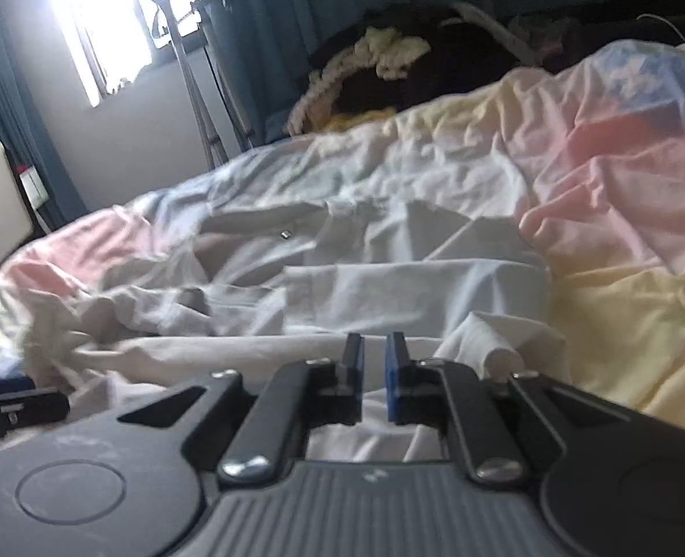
### Is the point at (374,38) or the point at (613,94) the nearer one? Return JSON.
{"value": "point at (613,94)"}

### For the point at (604,83) and the point at (604,10), which is farther from the camera? Return JSON.
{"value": "point at (604,10)"}

### Check the photo: how much farther is the point at (343,170) than the point at (630,377)? Report lengths in cm. Roughly is fine. Return JSON.
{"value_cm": 33}

### How far back from the lens is the point at (481,64)? Report lengths in cm. Roughly is fine. Return JSON.
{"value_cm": 105}

